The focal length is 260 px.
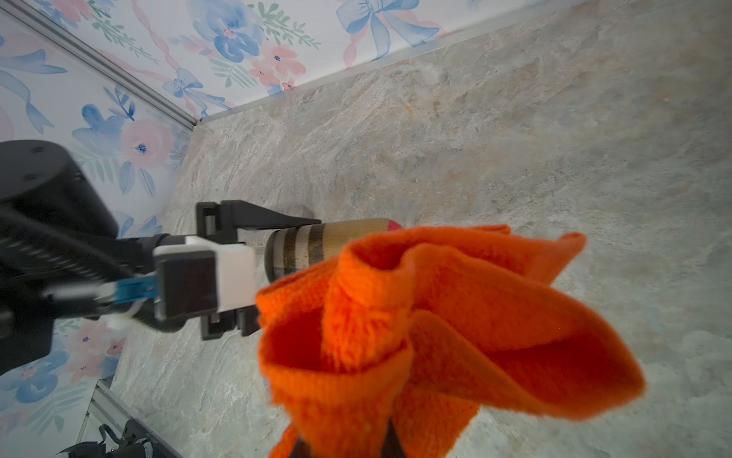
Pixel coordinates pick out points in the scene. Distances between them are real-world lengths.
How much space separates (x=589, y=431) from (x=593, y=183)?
0.232 meters

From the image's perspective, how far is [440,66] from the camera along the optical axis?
0.421 meters

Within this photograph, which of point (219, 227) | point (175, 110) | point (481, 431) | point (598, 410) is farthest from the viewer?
point (175, 110)

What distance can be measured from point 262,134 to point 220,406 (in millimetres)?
524

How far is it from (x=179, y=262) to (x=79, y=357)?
82.7 centimetres

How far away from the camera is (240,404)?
16.93 inches

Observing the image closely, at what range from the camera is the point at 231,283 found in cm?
13.4

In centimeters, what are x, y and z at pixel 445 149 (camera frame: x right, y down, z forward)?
(14.1, -11.1, 37.8)

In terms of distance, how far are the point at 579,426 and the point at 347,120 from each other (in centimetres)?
49.3

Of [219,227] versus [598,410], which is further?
[219,227]

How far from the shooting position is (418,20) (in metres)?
0.440

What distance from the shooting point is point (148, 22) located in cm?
53.0

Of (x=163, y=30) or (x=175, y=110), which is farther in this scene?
(x=175, y=110)

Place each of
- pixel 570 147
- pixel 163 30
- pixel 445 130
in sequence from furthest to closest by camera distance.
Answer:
pixel 163 30 → pixel 445 130 → pixel 570 147

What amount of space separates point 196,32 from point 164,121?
363 mm

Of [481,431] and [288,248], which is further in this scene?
[481,431]

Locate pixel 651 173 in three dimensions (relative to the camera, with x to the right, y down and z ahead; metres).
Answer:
(0.309, -0.053, 0.262)

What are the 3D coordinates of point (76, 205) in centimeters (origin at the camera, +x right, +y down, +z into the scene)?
(-17.6, -1.4, 16.4)

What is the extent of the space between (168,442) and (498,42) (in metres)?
0.861

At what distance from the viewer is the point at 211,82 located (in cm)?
66.1

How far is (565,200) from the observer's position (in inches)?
11.45

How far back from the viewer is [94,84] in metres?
0.650

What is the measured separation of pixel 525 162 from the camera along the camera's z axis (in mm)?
322
